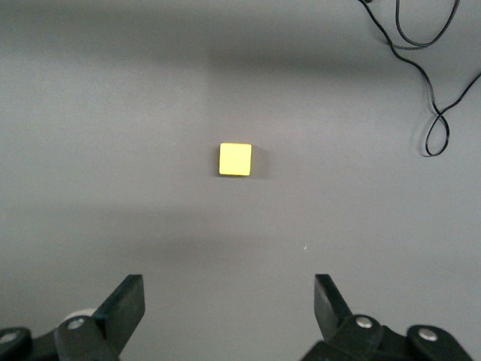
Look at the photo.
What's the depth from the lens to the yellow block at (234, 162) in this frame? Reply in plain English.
The yellow block at (234, 162) is at a depth of 48 cm.
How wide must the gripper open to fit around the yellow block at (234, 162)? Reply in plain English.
Side to side, the width of the yellow block at (234, 162) is about 5 cm.
